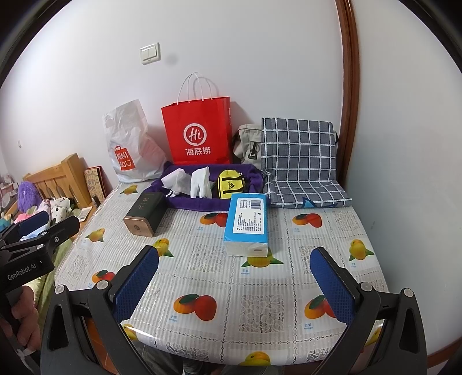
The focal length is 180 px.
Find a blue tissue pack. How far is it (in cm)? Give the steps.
Position in the image: (246, 231)
Opposite edges: (225, 225), (267, 225)
Span in pixels = 267 - 225 = 42 px
Actual span ≈ 8.8 cm
Depth = focal length × actual span / span in pixels = 180 × 8.8 / 42 = 37.7 cm
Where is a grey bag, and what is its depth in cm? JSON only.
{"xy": [247, 142], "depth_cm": 61.6}
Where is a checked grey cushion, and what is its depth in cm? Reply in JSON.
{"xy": [299, 150], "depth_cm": 54.5}
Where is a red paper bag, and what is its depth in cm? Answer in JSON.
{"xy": [198, 127], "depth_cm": 57.4}
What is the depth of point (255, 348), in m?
0.213
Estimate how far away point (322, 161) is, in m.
0.551
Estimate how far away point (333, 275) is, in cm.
7.6
